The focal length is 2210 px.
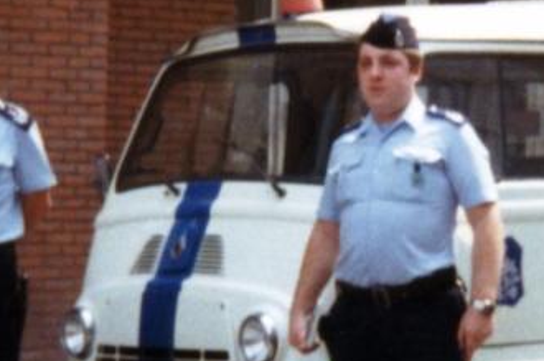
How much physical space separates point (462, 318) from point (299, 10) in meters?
1.70

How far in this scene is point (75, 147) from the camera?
12.3 m

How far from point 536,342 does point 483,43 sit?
1102mm

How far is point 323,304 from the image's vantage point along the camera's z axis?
7.68 m

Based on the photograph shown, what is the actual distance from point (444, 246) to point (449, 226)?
0.22 feet

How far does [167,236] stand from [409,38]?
4.90ft

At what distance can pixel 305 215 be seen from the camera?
308 inches

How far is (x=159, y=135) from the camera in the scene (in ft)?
28.5

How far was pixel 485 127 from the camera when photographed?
8.05 m

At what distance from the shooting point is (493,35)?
8089 millimetres

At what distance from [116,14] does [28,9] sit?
1163 millimetres

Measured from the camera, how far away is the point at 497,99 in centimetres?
809

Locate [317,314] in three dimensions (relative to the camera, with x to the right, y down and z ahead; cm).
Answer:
(16, 46, 765)

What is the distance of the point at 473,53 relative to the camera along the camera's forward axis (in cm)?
803

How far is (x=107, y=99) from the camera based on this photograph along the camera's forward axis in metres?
13.3

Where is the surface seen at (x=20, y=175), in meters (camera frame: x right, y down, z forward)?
(-0.95, -0.02, 8.46)

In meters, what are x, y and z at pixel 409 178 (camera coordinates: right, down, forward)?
(0.45, -0.01, 7.17)

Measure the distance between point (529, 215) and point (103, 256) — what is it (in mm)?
1678
